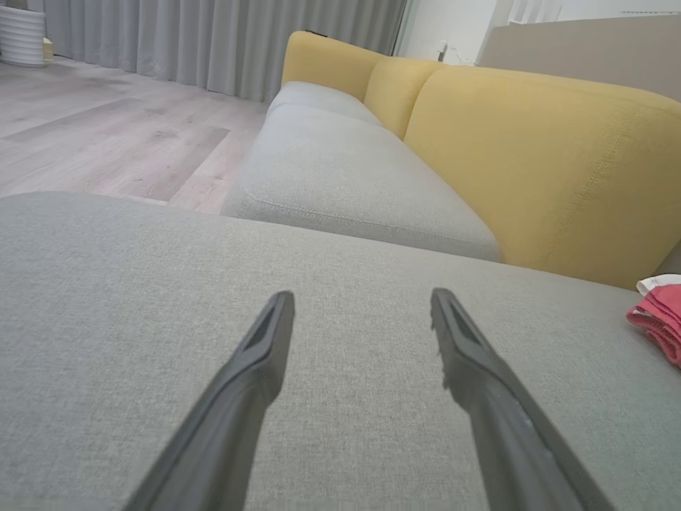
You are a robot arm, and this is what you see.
Would you say point x=298, y=199 or point x=247, y=438 is farther from the camera? Answer: point x=298, y=199
How far off is point x=489, y=139 from whoever took this picture? Measure in cm. Answer: 90
For this photo, is point x=140, y=195 or point x=235, y=475 closer to the camera? Answer: point x=235, y=475
4 centimetres: is point x=474, y=378 farther than that from the camera? (Y/N) Answer: Y
